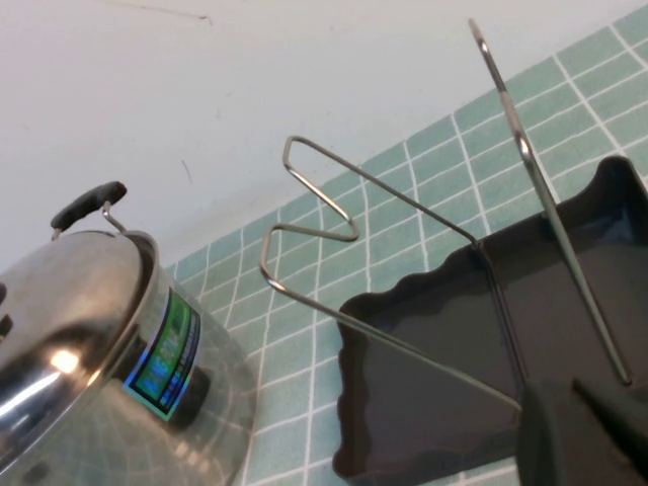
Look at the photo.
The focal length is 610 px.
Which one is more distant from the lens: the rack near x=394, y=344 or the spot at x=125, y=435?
rack near x=394, y=344

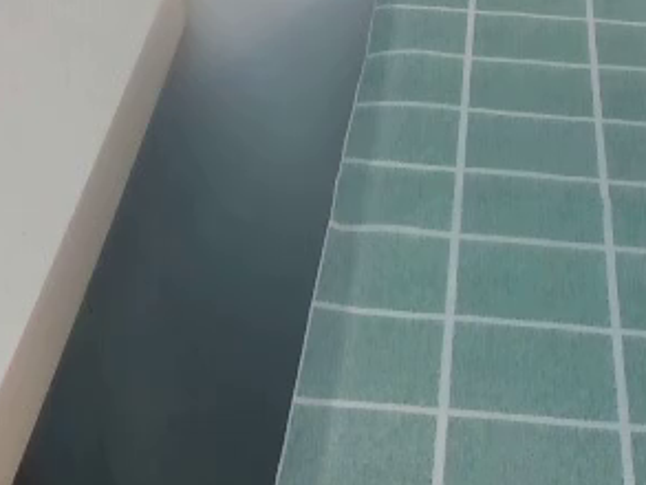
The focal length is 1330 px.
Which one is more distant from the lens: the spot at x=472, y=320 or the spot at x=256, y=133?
spot at x=256, y=133

